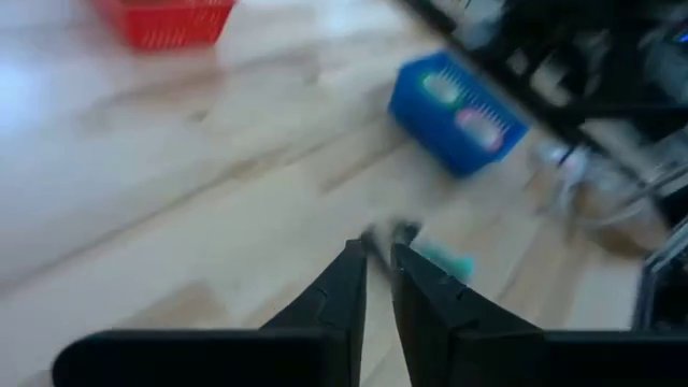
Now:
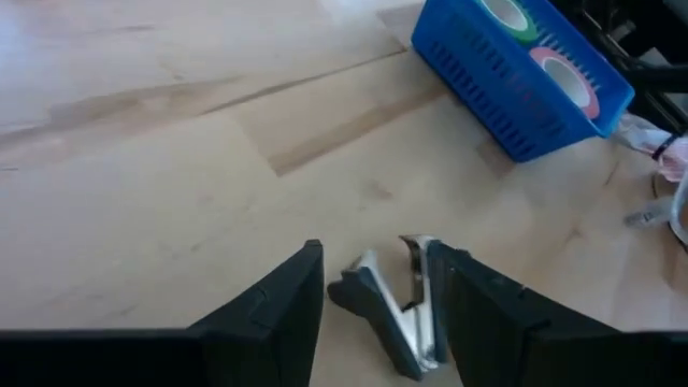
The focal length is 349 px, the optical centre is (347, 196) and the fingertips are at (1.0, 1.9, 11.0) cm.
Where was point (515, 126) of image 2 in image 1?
[453, 157]
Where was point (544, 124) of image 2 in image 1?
[467, 155]
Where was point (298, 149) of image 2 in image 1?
[329, 181]
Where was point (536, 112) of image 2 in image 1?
[462, 149]
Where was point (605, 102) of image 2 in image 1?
[508, 138]
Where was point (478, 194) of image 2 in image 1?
[438, 199]
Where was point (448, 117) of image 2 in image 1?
[415, 154]
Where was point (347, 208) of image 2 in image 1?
[360, 211]
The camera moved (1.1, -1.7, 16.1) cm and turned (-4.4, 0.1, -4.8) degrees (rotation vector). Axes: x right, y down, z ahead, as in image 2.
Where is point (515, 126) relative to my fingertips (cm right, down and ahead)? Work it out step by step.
Same point in image 1: (453, 157)
Lens distortion: small
Without the rotation = (453, 157) rotated by (4.4, -0.1, 4.8) degrees = (458, 139)
Disparity in x = 458 − 515 = -57 px
Pixels from centre = 458 − 347 = 111 px
Depth = (focal length × move right − pixels from centre × move ahead) ÷ disparity = (349 × 1.1 − 111 × 16.1) ÷ (-57) = (383.9 − 1787.1) ÷ (-57) = -1403.2 ÷ (-57) = 24.6 cm
Right of the camera = (x − centre x) × depth ÷ focal length = (515 − 347) × 24.6 ÷ 349 = 11.8 cm
Down from the camera = (y − centre y) × depth ÷ focal length = (126 − 196) × 24.6 ÷ 349 = -4.9 cm
Offset = (right, down, depth) − fingertips = (11.8, -4.9, 24.6) − (1.0, 1.9, 11.0) = (10.8, -6.8, 13.6) cm
Would closing now pinch that exact spot? no
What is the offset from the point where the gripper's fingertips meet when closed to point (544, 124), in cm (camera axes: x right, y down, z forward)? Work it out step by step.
Same point in image 1: (467, 155)
Lens distortion: small
Without the rotation = (467, 155) rotated by (4.4, -0.1, 4.8) degrees = (472, 138)
Disparity in x = 472 − 544 = -72 px
Pixels from centre = 472 − 347 = 125 px
Depth = (focal length × move right − pixels from centre × move ahead) ÷ disparity = (349 × 1.1 − 125 × 16.1) ÷ (-72) = (383.9 − 2012.5) ÷ (-72) = -1628.6 ÷ (-72) = 22.6 cm
Right of the camera = (x − centre x) × depth ÷ focal length = (544 − 347) × 22.6 ÷ 349 = 12.8 cm
Down from the camera = (y − centre y) × depth ÷ focal length = (124 − 196) × 22.6 ÷ 349 = -4.7 cm
Offset = (right, down, depth) − fingertips = (12.8, -4.7, 22.6) − (1.0, 1.9, 11.0) = (11.8, -6.6, 11.6) cm
Would closing now pinch that exact spot? no
